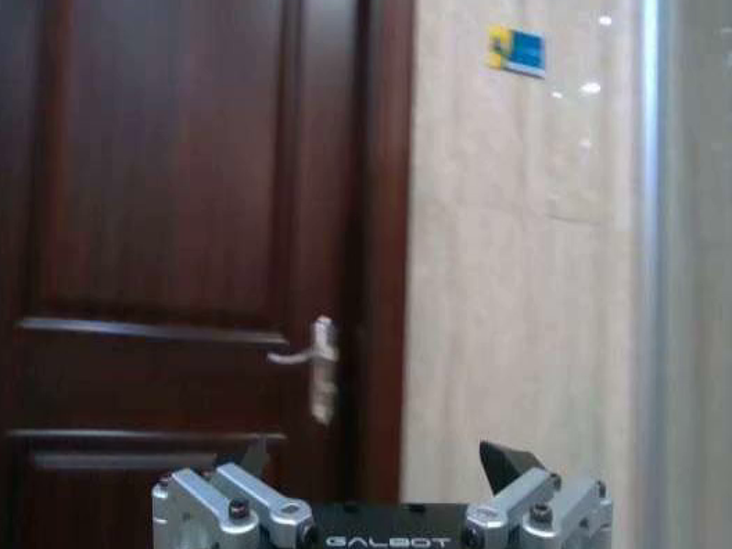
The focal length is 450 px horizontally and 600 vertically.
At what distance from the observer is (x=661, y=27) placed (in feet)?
3.271

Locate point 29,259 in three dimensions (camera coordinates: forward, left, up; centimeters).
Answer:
(72.7, 56.1, 1.8)

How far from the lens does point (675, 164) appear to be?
38.24 inches

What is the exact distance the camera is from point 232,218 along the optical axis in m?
0.824

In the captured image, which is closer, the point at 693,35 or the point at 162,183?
the point at 162,183

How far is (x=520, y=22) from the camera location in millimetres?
928

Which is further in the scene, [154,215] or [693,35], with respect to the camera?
[693,35]

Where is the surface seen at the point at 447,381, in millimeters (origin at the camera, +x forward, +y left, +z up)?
(823, -147, -148)

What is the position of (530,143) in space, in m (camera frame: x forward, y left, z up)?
(0.910, -0.324, 0.194)

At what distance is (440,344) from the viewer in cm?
82.5

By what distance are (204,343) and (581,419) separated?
72.7 centimetres

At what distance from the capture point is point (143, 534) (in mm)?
750

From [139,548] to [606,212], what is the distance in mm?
1010

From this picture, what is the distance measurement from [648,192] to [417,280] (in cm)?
52.0

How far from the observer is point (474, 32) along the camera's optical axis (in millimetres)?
899

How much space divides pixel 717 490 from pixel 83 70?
1.330 meters

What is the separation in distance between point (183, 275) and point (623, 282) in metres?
0.858

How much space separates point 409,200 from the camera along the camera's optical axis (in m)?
0.831

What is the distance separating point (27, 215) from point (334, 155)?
0.536m

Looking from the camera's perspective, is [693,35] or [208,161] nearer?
[208,161]

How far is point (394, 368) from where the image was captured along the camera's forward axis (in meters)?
0.790
